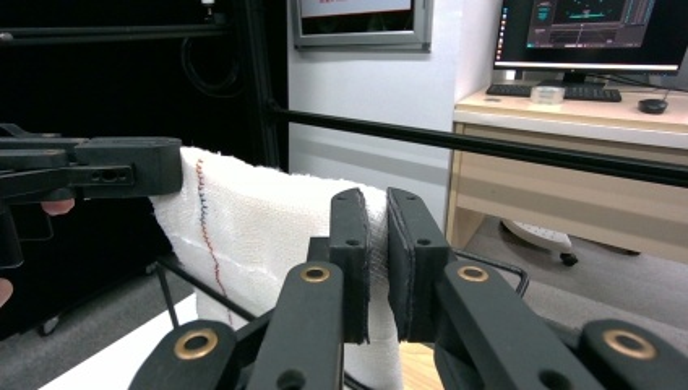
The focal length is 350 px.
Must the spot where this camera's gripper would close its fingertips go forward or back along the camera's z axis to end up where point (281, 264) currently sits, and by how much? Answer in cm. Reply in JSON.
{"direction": "forward", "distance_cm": 4.8}

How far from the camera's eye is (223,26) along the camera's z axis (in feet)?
4.229

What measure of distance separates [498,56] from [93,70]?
1.505 m

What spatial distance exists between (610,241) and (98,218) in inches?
72.27

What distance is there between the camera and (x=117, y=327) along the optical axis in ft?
4.440

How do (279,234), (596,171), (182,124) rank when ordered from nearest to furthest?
(279,234)
(596,171)
(182,124)

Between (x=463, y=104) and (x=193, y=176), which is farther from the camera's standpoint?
(x=463, y=104)

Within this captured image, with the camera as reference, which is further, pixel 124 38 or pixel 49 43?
pixel 124 38

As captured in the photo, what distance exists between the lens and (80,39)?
3.155 feet

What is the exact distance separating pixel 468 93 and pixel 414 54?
25.9 centimetres

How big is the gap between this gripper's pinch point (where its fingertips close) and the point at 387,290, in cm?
2.3

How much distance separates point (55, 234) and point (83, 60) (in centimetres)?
62.8

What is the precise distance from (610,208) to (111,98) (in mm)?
1658

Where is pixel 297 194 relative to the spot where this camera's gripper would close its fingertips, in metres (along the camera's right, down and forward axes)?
(-0.028, -0.007, 0.034)

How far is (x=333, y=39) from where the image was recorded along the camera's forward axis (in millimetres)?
1415

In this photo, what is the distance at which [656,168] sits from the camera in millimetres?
733

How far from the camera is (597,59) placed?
4.230 ft

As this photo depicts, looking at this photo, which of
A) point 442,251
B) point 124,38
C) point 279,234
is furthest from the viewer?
point 124,38

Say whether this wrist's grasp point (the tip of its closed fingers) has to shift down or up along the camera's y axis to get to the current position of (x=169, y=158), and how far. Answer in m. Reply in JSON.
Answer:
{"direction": "up", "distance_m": 0.023}

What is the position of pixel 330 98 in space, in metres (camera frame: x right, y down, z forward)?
(-0.058, -0.426, 1.562)

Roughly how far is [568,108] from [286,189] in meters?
1.266

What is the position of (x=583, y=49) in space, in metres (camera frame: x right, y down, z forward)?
(0.896, -0.541, 1.305)

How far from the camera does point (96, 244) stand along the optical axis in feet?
4.500

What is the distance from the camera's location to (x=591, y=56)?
1298 mm

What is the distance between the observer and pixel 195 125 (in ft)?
4.589

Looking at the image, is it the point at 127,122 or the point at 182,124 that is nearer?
the point at 127,122

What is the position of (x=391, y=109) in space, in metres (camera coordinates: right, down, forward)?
(0.193, -0.337, 1.400)
